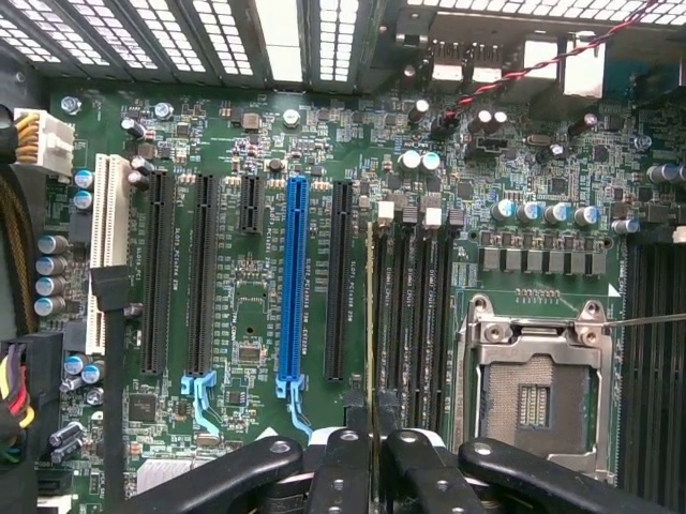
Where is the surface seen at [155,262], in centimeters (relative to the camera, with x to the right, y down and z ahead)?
(-8.3, 0.0, 18.7)

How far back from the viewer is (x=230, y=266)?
0.640ft

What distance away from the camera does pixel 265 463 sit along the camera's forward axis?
9.4cm

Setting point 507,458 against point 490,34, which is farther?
point 490,34

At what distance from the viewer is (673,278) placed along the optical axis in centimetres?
20.4

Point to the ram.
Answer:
(370,321)

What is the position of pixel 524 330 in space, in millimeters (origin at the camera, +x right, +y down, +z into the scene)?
(86, 32, 198)

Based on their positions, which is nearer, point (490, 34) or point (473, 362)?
point (490, 34)

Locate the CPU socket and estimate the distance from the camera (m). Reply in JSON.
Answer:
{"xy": [533, 398], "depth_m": 0.198}

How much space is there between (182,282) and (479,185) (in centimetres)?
14.7

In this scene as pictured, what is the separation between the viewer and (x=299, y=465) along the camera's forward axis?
98 mm

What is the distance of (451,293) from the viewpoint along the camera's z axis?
200 mm

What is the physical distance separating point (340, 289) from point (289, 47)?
0.101 meters

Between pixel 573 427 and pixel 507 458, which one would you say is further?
pixel 573 427

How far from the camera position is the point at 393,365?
196mm

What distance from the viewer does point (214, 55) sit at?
167 millimetres

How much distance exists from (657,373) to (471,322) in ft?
0.335

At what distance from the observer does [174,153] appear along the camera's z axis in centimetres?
19.4

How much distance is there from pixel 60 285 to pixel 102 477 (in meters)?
0.090
